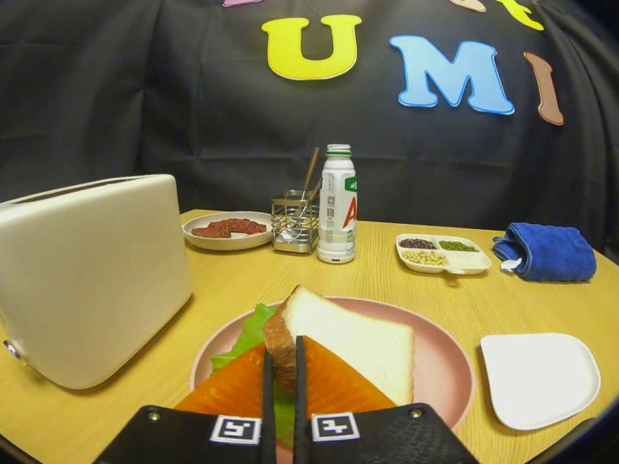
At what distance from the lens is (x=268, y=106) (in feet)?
2.349

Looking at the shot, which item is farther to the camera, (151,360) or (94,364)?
(151,360)

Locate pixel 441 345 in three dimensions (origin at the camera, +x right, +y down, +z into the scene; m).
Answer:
(0.117, 0.111, 0.202)

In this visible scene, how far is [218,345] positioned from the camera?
19.3 cm

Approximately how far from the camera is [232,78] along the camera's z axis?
27.85 inches

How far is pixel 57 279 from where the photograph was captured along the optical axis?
0.117 meters

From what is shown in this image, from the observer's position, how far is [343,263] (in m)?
0.436

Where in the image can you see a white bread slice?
(359, 337)

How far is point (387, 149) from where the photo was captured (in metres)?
0.679

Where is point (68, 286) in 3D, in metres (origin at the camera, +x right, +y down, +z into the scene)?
(-0.157, 0.042, 0.127)

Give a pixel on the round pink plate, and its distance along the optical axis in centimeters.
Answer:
[443, 368], 18.2 centimeters

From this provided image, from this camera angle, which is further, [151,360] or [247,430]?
[151,360]

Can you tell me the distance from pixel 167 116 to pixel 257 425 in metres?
1.002

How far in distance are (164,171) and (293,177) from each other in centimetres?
46.0

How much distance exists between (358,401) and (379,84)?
78.9cm

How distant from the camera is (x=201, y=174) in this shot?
2.654 feet

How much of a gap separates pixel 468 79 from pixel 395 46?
0.232 meters

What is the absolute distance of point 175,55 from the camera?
2.314ft

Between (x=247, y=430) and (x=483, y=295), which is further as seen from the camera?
(x=483, y=295)
